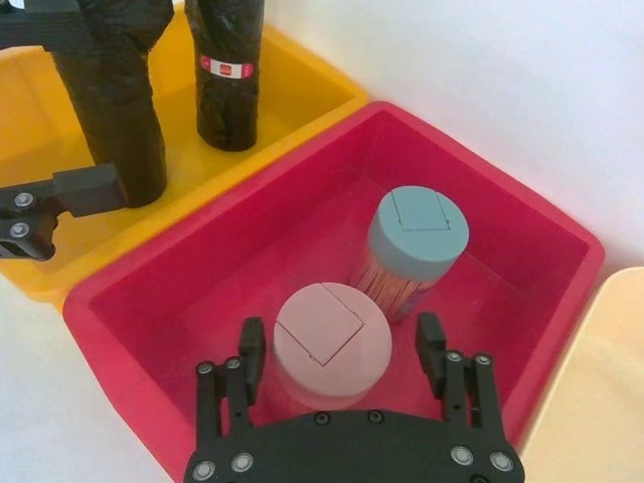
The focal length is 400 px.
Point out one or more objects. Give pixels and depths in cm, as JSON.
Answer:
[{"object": "grey-blue-lidded jar", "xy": [416, 235], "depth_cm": 19.6}, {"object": "plain garbage bag", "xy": [110, 100], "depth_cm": 20.3}, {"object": "pink-lidded jar", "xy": [333, 337], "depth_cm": 15.8}]

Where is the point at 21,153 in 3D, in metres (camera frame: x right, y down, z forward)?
(-0.209, -0.061, 0.271)

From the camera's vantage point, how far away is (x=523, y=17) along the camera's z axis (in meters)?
0.215

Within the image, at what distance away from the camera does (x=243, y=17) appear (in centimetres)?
22.9

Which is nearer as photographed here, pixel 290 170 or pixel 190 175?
pixel 290 170

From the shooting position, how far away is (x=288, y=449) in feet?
0.322

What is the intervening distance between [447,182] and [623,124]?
0.322 ft

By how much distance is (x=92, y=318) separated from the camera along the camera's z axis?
0.529 feet

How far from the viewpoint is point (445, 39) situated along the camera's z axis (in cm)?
24.8

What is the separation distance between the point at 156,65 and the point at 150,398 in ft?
0.838

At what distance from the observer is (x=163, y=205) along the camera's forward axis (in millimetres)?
276

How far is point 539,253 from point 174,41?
0.300 meters

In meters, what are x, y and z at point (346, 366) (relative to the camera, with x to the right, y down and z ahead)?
(0.009, 0.049, 0.153)

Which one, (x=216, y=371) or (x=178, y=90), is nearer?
(x=216, y=371)

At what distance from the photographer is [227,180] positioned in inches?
8.44

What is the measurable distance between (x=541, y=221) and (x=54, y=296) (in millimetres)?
260

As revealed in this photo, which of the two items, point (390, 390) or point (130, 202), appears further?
point (130, 202)

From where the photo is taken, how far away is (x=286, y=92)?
12.48 inches
